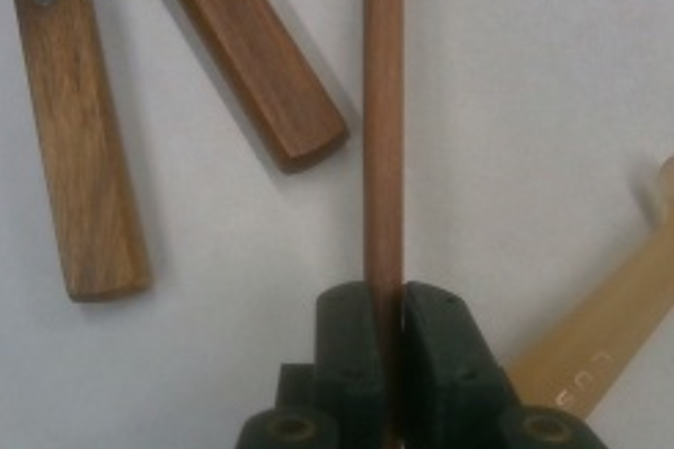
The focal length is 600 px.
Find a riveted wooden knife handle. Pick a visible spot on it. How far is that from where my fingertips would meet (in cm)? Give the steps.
Where the fingertips would meet: at (379, 324), depth ~ 11.2 cm
Riveted wooden knife handle: at (86, 177), depth ~ 11.7 cm
Ahead = object depth - fingertip depth = 11.7 - 11.2 = 0.5 cm
Right of the fingertips ~ -5.7 cm
Down from the fingertips ~ -2.8 cm
Distance = sqrt(ahead**2 + right**2 + down**2) = sqrt(0.5**2 + (-5.7)**2 + (-2.8)**2) = 6.4 cm
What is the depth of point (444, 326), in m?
0.09
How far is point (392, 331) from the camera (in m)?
0.10
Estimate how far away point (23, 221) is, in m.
0.13
